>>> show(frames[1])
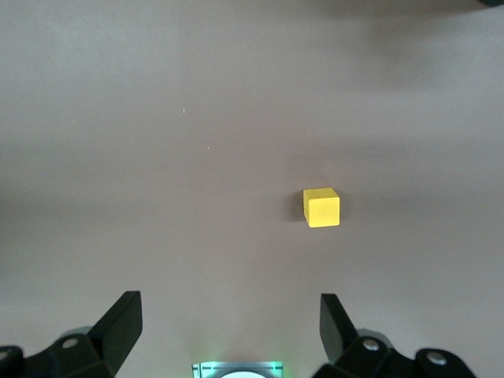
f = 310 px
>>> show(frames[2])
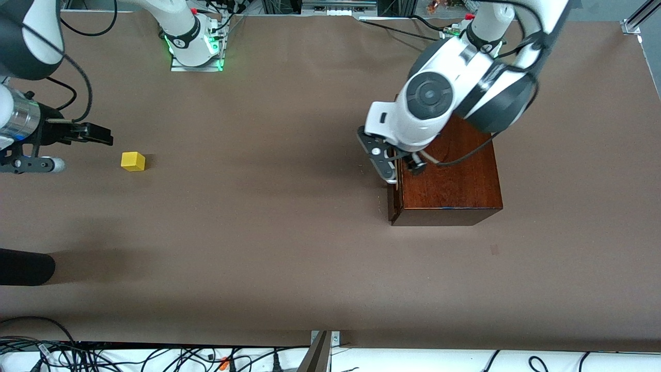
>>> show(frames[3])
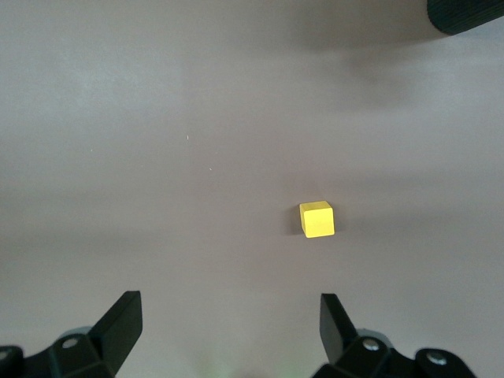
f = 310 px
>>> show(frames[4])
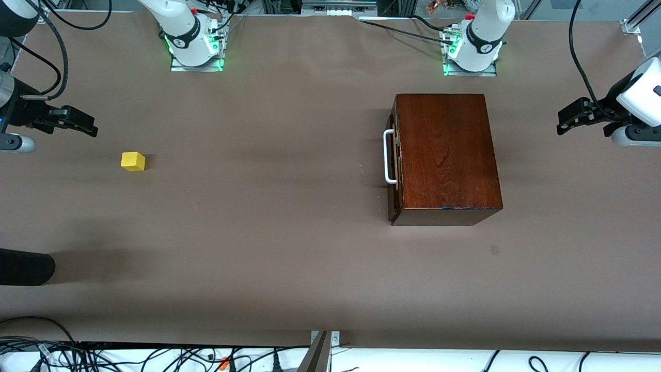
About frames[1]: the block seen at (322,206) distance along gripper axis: 31.5 cm
